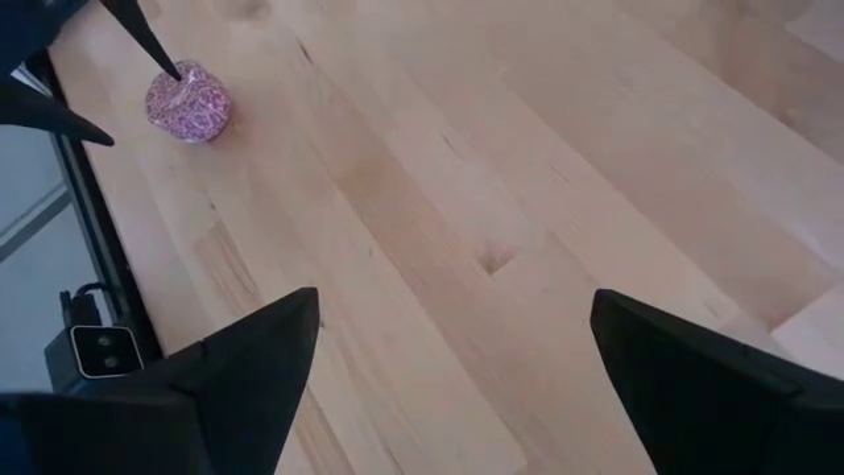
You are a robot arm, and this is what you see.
### Question for the scene: gripper goes 50 centimeters ahead in its facing direction — is the pink holder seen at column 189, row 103 still beyond it? (Y/N)
N.

### Determine, in the wrist camera frame, whether the TCP must shift up or down to point straight at the pink holder.
Up.

### Is the pink holder left or right of the gripper, and by how much?
Left by 19.4 centimeters.

